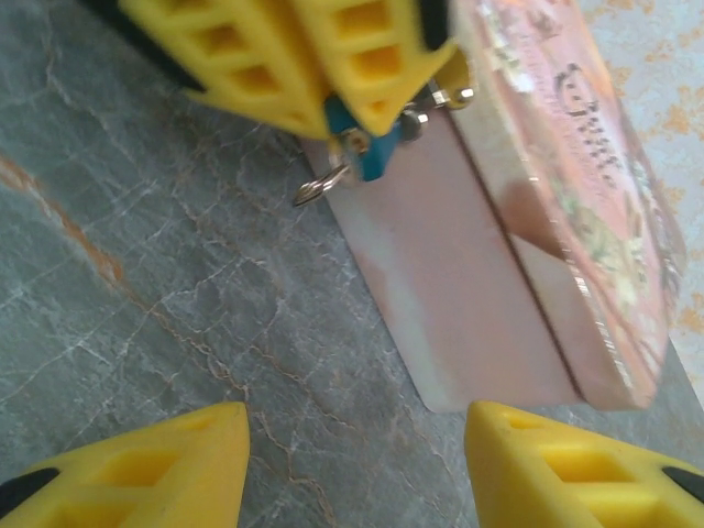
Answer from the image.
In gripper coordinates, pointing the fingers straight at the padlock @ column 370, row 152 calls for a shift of 0.3 cm right and 4.9 cm up.
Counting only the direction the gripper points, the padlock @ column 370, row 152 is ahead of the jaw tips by 4.4 cm.
